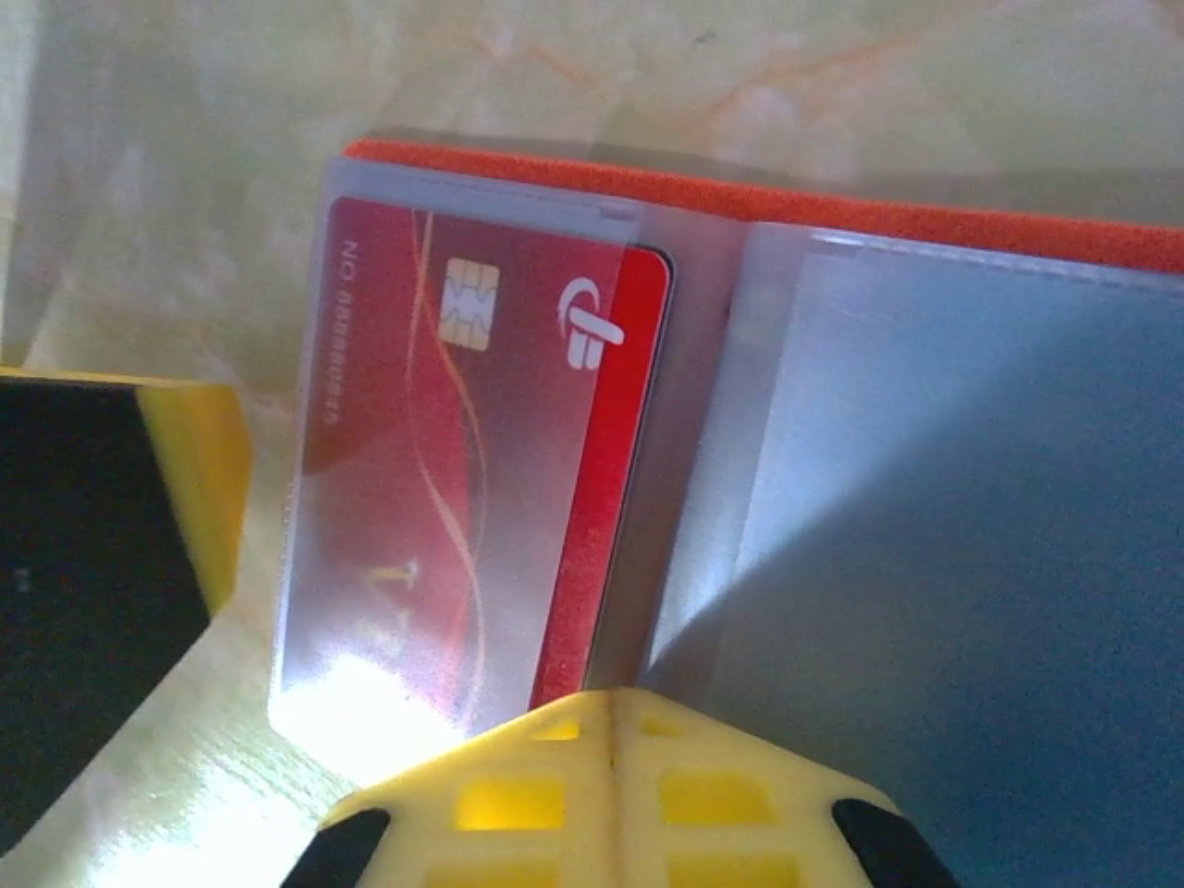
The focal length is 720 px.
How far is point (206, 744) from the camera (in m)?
0.155
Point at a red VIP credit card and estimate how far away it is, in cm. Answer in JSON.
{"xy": [483, 350], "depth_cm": 9.9}
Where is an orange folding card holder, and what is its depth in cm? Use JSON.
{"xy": [1120, 245], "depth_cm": 7.0}
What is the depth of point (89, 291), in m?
0.154
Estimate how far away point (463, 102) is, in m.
0.104
